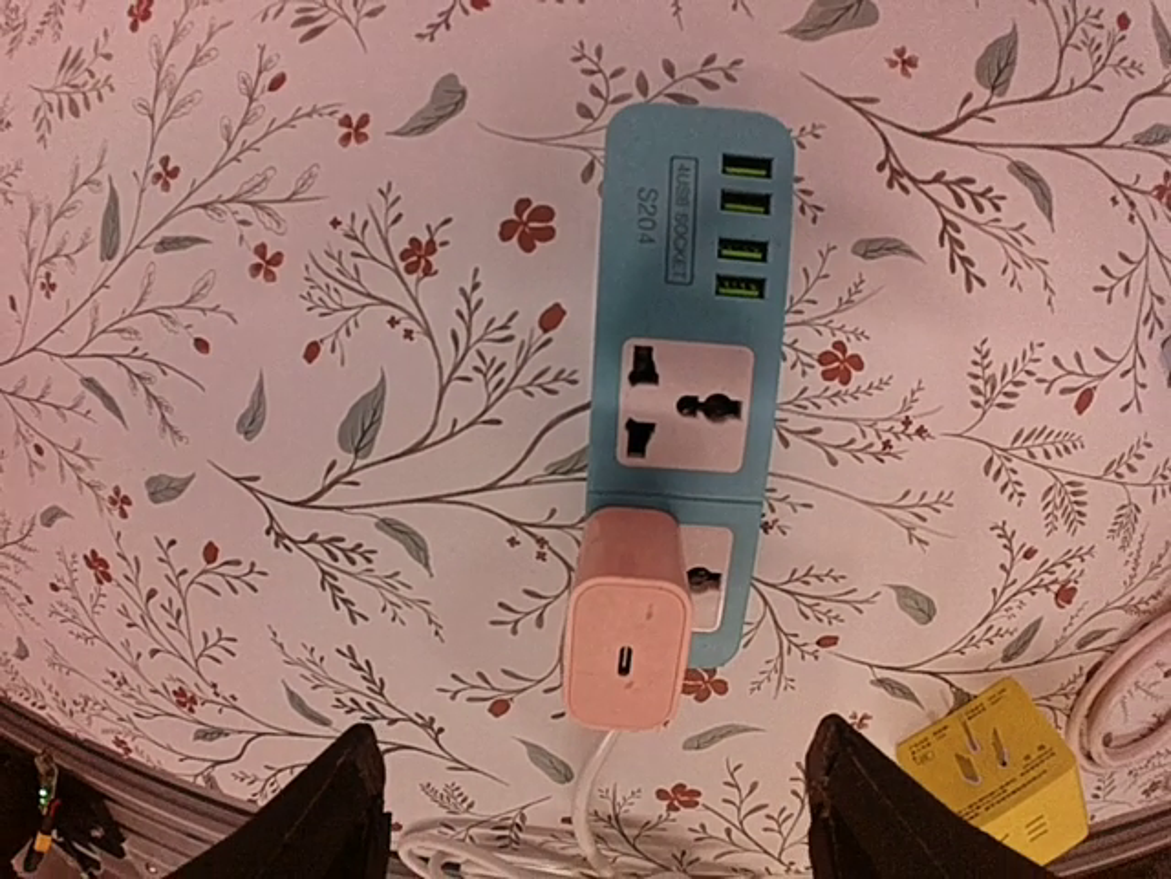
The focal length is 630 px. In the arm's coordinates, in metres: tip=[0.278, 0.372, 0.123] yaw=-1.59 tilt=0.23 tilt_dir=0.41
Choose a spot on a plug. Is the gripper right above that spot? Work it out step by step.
Plug: pixel (628, 627)
Where the gripper would land: (611, 639)
Offset right in the picture ≈ 0.004 m
Offset up in the picture ≈ 0.003 m
Picture right, in the arm's axes = (cos(yaw), sin(yaw)) = (cos(-1.59), sin(-1.59)) = (-0.019, -1.000)
Picture up, in the arm's axes = (-sin(yaw), cos(yaw)) = (1.000, -0.019)
Move = offset right × picture right + offset up × picture up = 0.004 × (-0.019, -1.000) + 0.003 × (1.000, -0.019) = (0.003, -0.004) m
Target = tip + move = (0.278, 0.372) + (0.003, -0.004) = (0.281, 0.368) m
Distance to move = √(0.003² + (-0.004)²) = 0.005 m
Lined up (within 0.02 m)? 0.005 < 0.02, so yes
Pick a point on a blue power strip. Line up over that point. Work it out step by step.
Blue power strip: pixel (698, 191)
Where the gripper would land: (611, 639)
Offset right in the picture ≈ 0.021 m
Offset up in the picture ≈ 0.098 m
Picture right, in the arm's axes = (cos(yaw), sin(yaw)) = (cos(-1.59), sin(-1.59)) = (-0.019, -1.000)
Picture up, in the arm's axes = (-sin(yaw), cos(yaw)) = (1.000, -0.019)
Move = offset right × picture right + offset up × picture up = 0.021 × (-0.019, -1.000) + 0.098 × (1.000, -0.019) = (0.098, -0.023) m
Target = tip + move = (0.278, 0.372) + (0.098, -0.023) = (0.376, 0.349) m
Distance to move = √(0.098² + (-0.023)²) = 0.101 m
Lined up before the move (within 0.02 m)? 0.101 ≥ 0.02, so no
